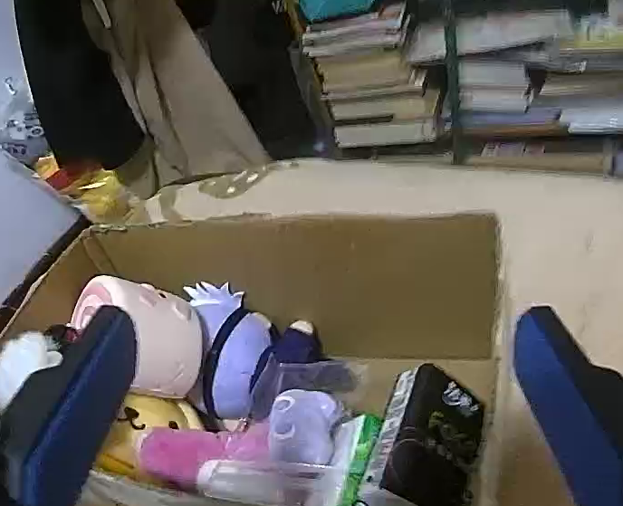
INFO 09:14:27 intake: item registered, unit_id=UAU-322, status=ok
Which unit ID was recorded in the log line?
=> The log line recorded the unit ID UAU-322.
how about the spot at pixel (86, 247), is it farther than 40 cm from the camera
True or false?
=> False
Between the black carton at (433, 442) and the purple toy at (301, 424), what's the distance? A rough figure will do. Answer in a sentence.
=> That's roughly 6 cm.
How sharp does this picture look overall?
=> Rather soft and slightly blurry
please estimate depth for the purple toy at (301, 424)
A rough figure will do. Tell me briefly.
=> About 22 cm.
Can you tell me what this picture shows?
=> An open cardboard box holding soft toys and some packages sits between two gripper fingers, with stacks of books behind it.
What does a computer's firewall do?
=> A firewall monitors network traffic and blocks connections that its rules don't allow.
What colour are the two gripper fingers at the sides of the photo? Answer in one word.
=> Blue
